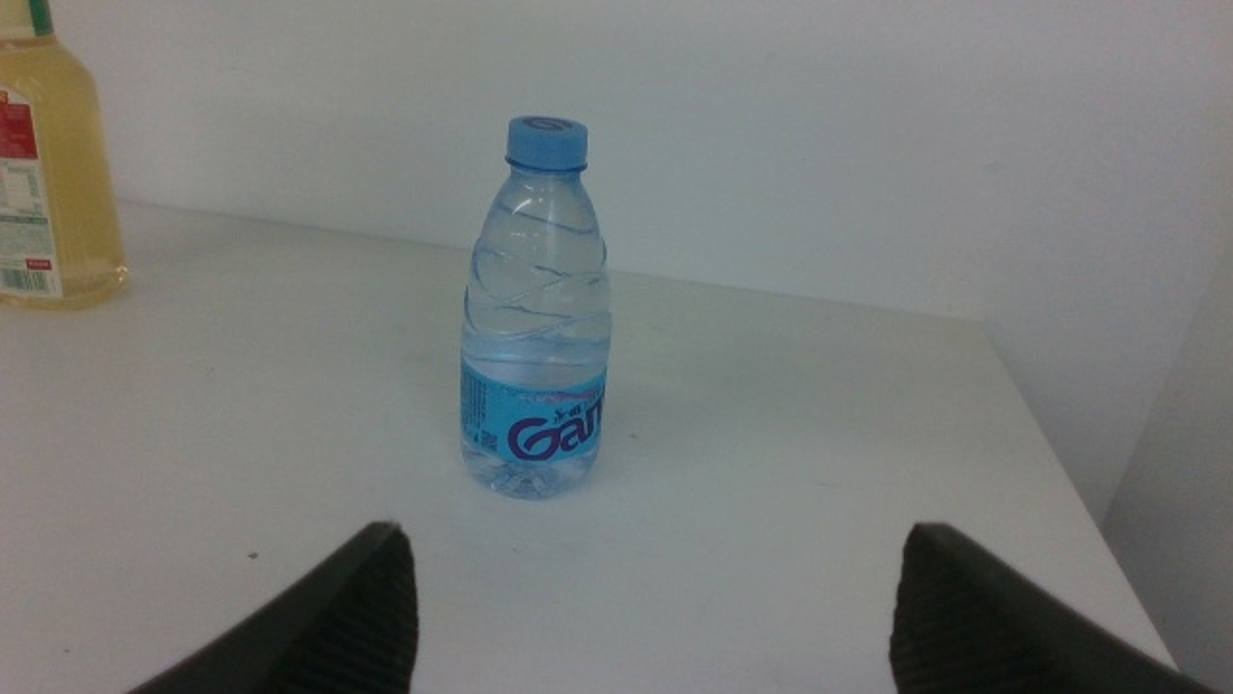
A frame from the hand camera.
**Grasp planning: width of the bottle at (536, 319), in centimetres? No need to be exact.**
6 centimetres.

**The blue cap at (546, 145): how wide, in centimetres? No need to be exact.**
3 centimetres.

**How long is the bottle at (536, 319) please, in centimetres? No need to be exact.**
17 centimetres.

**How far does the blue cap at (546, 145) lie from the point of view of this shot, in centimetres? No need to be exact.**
34 centimetres.

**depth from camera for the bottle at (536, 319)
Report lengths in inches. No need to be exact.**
14 inches.

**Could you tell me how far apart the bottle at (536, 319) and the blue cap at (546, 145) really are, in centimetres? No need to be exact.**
7 centimetres.

